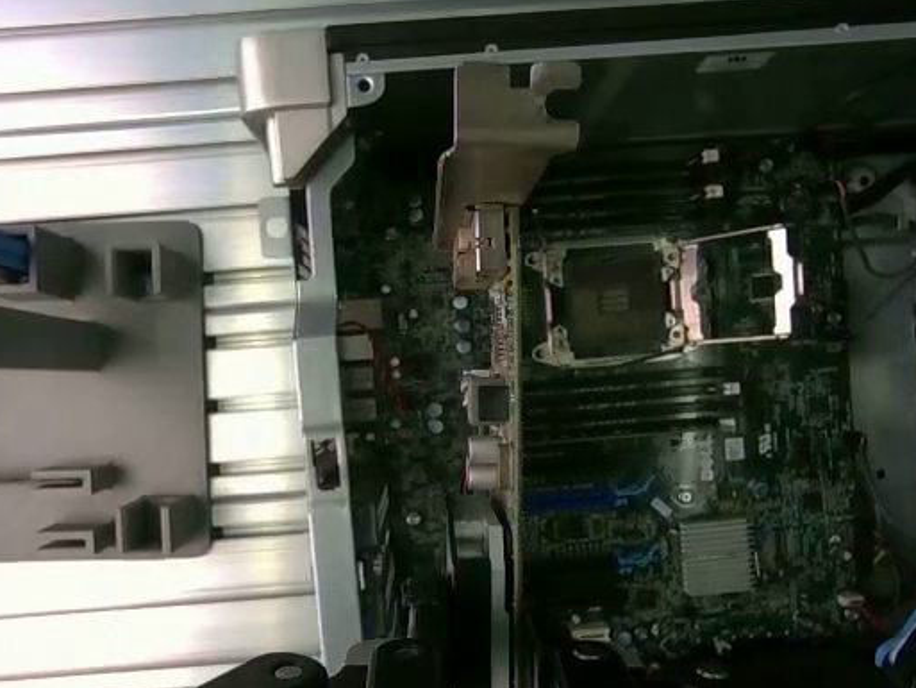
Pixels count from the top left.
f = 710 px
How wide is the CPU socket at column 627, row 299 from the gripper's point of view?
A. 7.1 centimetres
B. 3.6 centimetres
A. 7.1 centimetres
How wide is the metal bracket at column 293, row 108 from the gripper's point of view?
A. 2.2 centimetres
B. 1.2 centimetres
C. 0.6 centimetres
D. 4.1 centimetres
D. 4.1 centimetres
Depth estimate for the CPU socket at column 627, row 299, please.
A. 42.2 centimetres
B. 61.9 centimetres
A. 42.2 centimetres
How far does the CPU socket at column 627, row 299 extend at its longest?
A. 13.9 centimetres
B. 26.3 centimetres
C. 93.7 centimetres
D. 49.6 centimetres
A. 13.9 centimetres
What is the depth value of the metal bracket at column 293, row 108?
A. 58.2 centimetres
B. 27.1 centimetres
B. 27.1 centimetres
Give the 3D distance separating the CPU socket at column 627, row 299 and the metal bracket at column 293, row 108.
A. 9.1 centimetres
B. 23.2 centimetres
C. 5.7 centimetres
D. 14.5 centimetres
B. 23.2 centimetres
